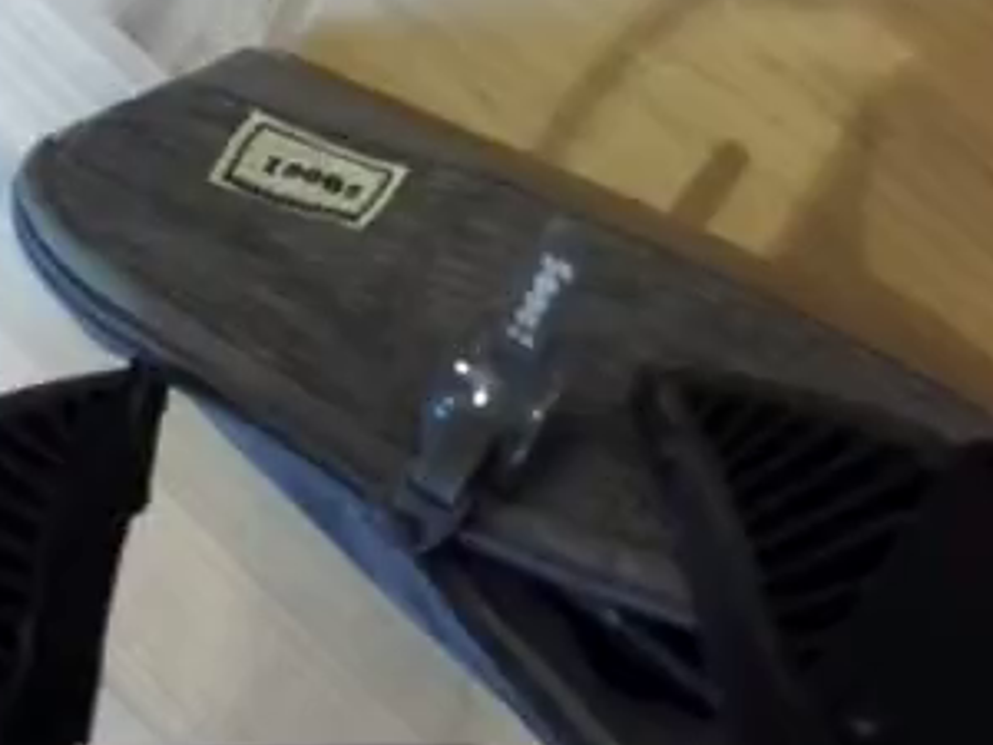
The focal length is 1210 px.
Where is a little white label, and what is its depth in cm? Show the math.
Position in the image: (283, 163)
Edges: (229, 144), (384, 202)
Apparent size = sqrt((384 - 229)^2 + (202 - 144)^2) = 165 px
Physical size ≈ 3.6 cm
Depth = focal length * physical size / apparent size = 1210 * 3.6 / 165 = 26.4 cm
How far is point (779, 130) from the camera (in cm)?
25.7
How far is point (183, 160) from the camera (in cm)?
25.0
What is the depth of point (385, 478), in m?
0.21
